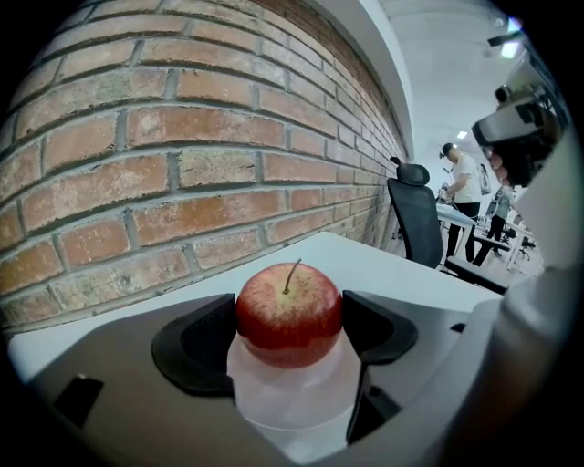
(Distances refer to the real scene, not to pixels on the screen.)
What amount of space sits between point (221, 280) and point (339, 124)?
0.451 m

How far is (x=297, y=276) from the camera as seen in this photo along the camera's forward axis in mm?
99

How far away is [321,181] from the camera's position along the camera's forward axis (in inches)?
12.44

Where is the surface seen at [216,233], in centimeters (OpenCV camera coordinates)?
(-10.7, 0.3, 18.2)

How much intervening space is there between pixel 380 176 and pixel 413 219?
29.8 cm

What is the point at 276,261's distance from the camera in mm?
237

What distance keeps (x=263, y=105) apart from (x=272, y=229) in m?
0.211

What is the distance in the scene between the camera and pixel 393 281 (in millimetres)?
188

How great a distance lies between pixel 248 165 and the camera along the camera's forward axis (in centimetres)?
18.8

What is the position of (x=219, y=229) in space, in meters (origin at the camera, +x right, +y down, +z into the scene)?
(-0.103, -0.003, 0.184)

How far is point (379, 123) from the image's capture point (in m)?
0.529

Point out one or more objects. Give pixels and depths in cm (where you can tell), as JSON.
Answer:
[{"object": "plate", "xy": [283, 406]}, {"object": "apple", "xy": [288, 315], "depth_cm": 7.9}]

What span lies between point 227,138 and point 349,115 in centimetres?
38.8

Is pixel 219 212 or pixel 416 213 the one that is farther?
pixel 416 213

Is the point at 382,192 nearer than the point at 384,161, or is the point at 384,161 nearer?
the point at 384,161

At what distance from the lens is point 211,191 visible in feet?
0.533

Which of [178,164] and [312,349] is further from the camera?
[178,164]

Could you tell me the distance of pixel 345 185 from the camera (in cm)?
40.3
